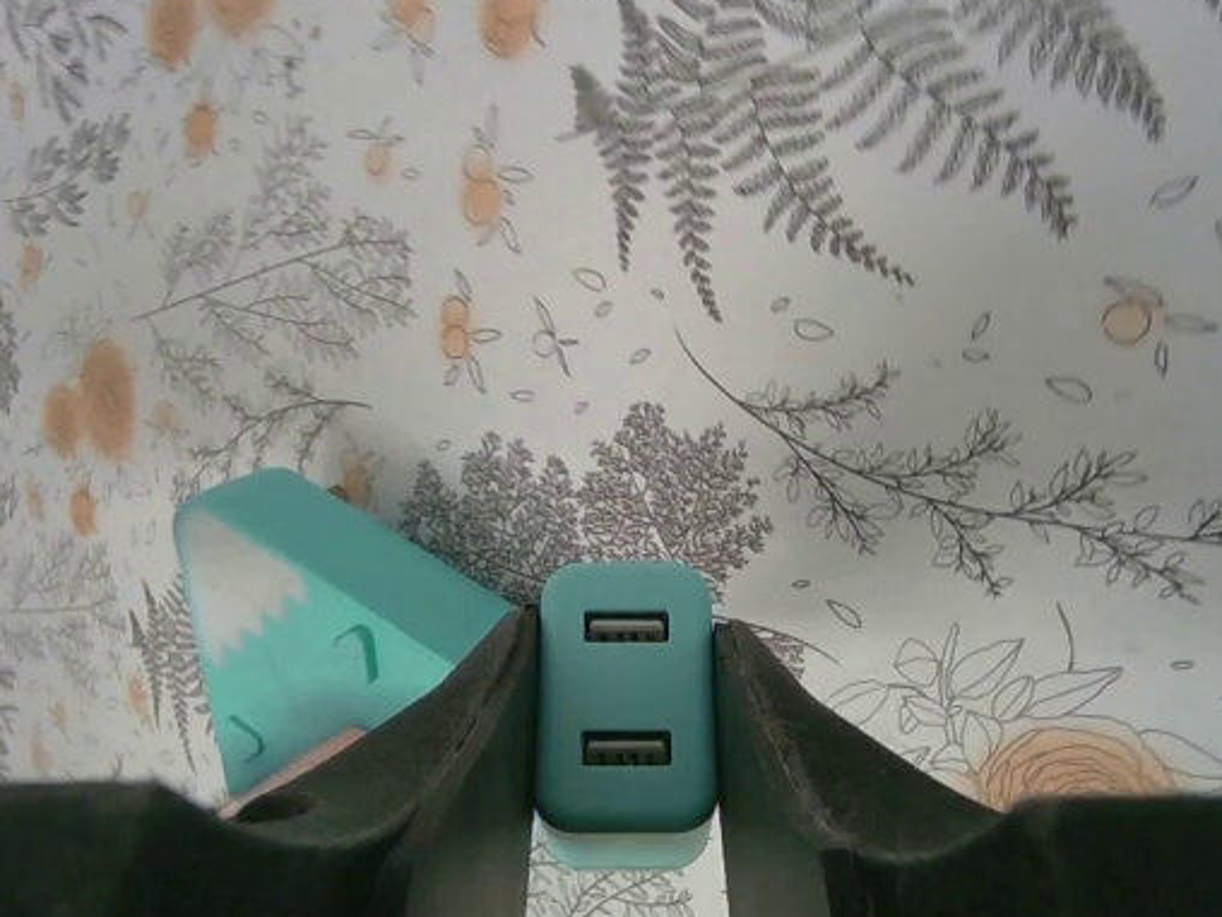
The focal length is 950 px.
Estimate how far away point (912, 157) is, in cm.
17.9
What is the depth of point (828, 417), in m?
0.196
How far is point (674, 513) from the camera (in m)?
0.222
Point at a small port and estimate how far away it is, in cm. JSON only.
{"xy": [604, 749], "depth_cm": 13.1}
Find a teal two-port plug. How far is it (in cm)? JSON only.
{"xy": [626, 655], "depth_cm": 13.5}
